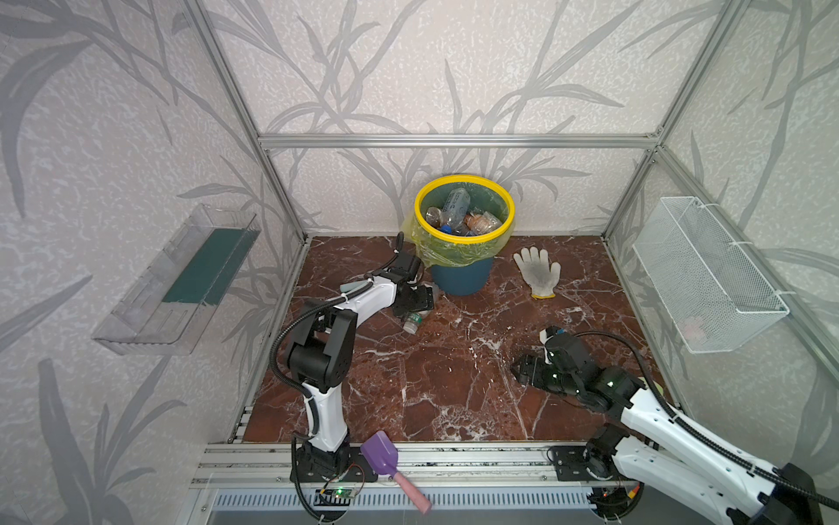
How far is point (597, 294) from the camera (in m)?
1.07
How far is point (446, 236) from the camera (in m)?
0.82
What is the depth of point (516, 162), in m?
1.06
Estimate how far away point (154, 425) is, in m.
0.65
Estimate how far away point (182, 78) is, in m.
0.72
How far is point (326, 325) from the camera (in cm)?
56.3
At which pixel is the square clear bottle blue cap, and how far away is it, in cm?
(457, 202), 93.7 cm
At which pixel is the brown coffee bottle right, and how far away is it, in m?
(481, 224), 0.869 m
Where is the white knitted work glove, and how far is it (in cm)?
(542, 275), 110.5 cm
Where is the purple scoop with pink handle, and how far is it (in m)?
(377, 449), 0.762 m
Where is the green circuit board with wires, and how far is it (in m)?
(338, 491), 0.720 m
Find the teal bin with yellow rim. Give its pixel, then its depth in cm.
(462, 281), 110.5 cm
